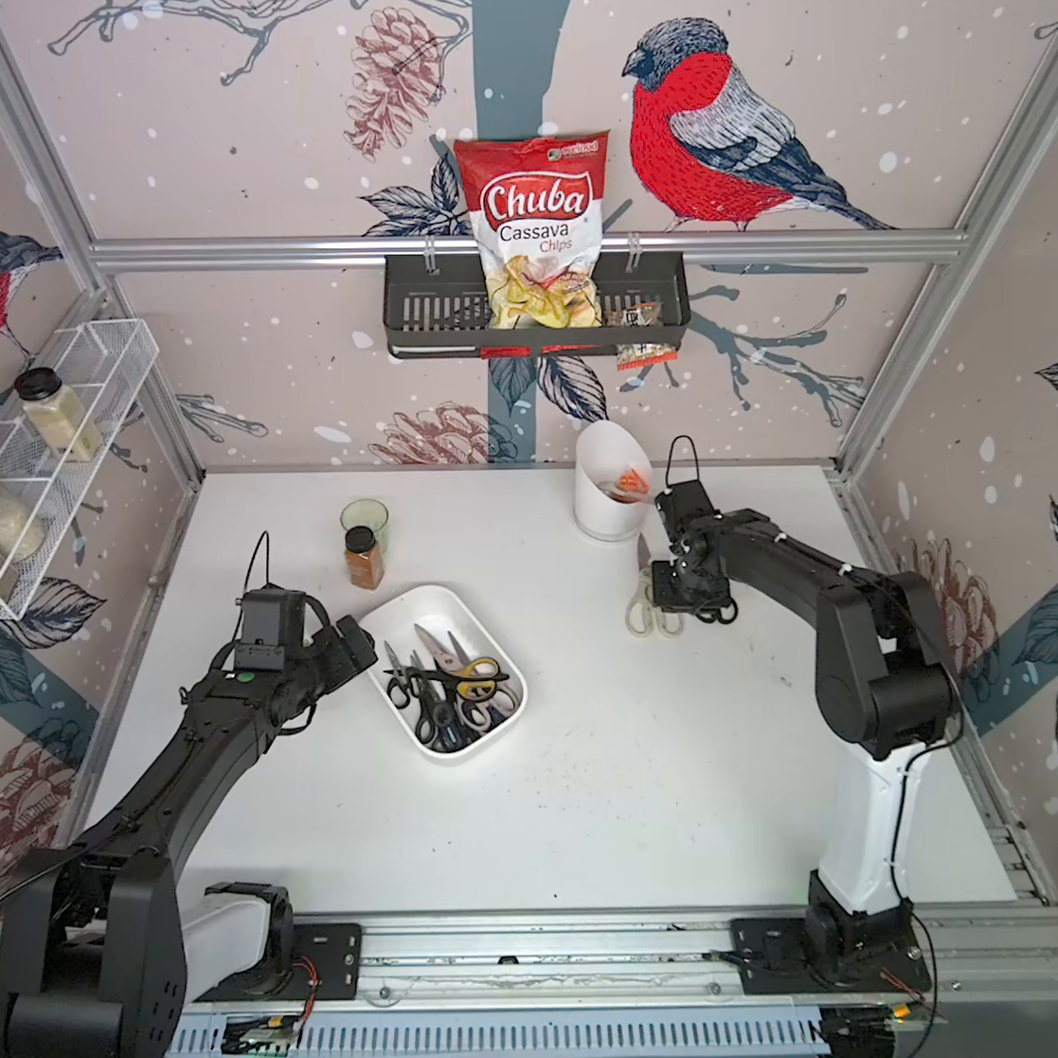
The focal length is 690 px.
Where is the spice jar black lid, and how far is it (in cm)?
(55, 409), 74.4 cm
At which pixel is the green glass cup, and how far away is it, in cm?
(361, 512), 109.7 cm
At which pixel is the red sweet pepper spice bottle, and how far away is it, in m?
(365, 557), 1.014 m
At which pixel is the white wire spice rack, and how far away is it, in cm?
(42, 463), 80.6 cm
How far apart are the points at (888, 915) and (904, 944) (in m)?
0.080
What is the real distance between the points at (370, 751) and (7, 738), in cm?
43.4
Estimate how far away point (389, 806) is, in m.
0.868
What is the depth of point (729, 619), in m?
1.027
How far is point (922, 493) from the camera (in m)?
1.090
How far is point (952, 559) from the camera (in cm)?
101.2
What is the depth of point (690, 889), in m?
0.800
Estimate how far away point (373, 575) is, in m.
1.053
